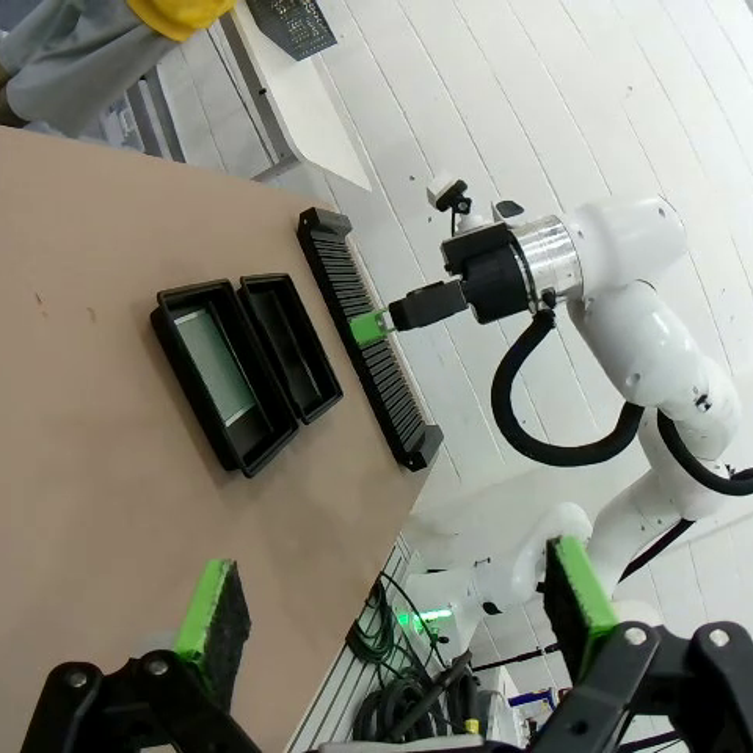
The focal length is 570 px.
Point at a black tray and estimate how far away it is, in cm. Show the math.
Pixel: (229, 383)
Opposite edges: (182, 287), (269, 460)
Size in the image = sqrt((269 - 182)^2 + (460 - 287)^2) = 194 px
Actual size: about 18.9 cm
Distance = focal length * actual size / size in the image = 570 * 18.9 / 194 = 55.5 cm
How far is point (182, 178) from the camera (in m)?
0.63
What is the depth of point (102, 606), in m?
0.32
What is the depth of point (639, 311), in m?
0.51
